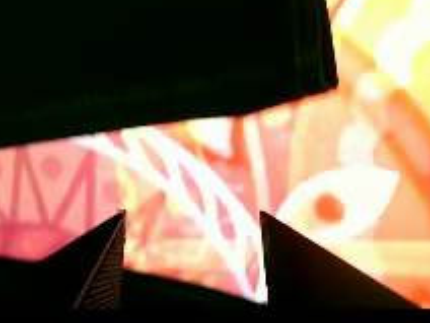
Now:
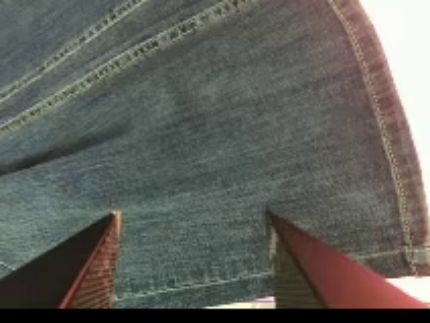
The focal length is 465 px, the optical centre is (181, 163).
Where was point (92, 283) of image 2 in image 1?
on the gripper
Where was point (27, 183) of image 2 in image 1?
out of view
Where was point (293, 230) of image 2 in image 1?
on the gripper
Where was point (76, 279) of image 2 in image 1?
on the gripper
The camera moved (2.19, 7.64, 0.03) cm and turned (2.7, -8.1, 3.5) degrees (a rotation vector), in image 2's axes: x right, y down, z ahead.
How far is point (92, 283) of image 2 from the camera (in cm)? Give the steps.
Match in image 1: it moves with the camera, so can't triangulate
Estimated depth ~ 13.4 cm
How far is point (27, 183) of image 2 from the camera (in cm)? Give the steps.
Match in image 1: out of view, so can't triangulate
Estimated depth ~ 46.6 cm
